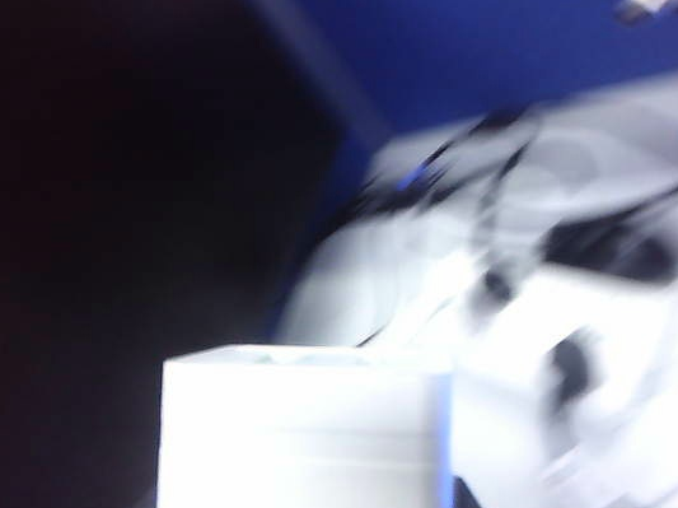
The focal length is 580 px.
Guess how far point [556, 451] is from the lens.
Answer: 38.5 centimeters.
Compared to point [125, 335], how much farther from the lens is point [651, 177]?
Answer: 19.1 centimeters.
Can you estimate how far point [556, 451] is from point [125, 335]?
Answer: 28.6 centimeters.
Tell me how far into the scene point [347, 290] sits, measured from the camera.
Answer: 59.7 centimeters.
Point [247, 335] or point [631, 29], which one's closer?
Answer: Point [247, 335].
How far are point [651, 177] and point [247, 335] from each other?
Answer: 39.5 centimeters.
